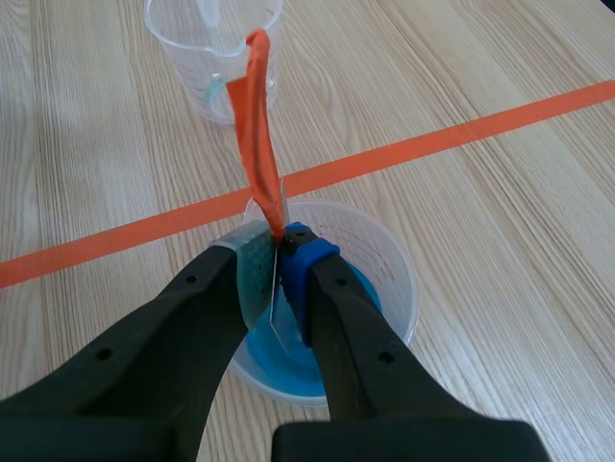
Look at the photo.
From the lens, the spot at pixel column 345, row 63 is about 35.2 cm away.
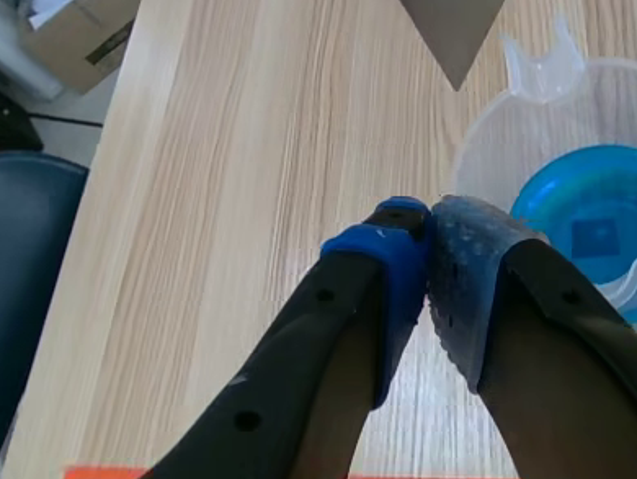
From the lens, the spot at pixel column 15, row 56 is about 213.2 cm away.
